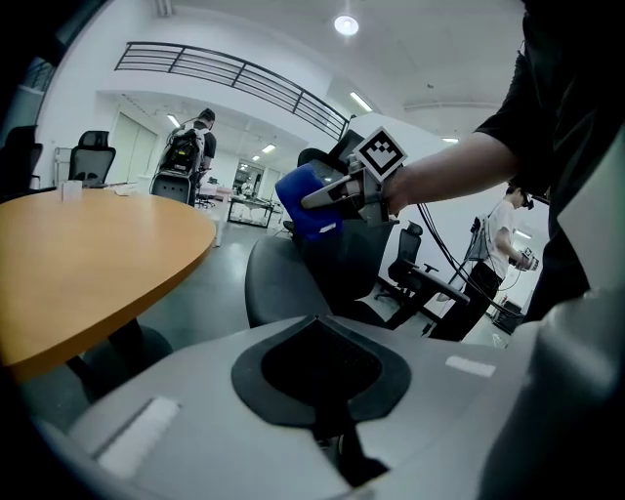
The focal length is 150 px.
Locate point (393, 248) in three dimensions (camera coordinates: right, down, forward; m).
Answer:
(1.238, 0.062, 2.170)

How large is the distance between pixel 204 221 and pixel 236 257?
142.7cm

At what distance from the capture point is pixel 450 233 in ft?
5.140

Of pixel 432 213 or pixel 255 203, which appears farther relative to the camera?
pixel 255 203

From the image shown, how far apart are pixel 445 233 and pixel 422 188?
2.137m

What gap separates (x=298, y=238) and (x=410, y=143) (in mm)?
2959

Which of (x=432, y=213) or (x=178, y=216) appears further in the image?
(x=432, y=213)

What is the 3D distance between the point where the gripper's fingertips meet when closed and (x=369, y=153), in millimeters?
220

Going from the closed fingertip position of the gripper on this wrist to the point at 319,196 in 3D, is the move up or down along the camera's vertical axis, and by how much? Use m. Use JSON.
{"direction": "up", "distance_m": 0.137}

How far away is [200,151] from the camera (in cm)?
88.2

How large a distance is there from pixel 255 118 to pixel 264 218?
2380 millimetres

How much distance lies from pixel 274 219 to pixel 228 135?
290.2 centimetres

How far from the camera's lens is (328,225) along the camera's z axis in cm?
27.3

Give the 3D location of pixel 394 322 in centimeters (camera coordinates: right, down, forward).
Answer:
(34.5, 34.1, 55.3)

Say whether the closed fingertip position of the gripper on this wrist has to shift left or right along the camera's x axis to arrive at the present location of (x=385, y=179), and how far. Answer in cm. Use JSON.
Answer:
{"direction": "right", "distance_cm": 10.8}

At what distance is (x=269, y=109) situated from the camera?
2546 millimetres

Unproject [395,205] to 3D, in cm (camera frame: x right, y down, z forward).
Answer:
(14.6, -7.0, 24.1)

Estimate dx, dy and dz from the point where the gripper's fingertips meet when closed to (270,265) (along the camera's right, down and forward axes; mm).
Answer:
(-67, -26, 84)

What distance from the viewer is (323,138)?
133.28 inches

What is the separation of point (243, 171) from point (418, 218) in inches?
197.44

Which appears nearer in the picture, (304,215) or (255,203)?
(304,215)

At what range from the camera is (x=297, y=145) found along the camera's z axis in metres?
3.518

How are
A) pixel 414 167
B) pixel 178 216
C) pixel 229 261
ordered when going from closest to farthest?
pixel 414 167, pixel 178 216, pixel 229 261

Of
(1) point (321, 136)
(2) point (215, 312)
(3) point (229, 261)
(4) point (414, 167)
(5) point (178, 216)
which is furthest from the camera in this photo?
(1) point (321, 136)

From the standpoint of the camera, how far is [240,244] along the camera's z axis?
2.151 meters

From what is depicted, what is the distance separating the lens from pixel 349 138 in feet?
1.548

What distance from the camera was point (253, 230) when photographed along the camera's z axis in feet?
10.034
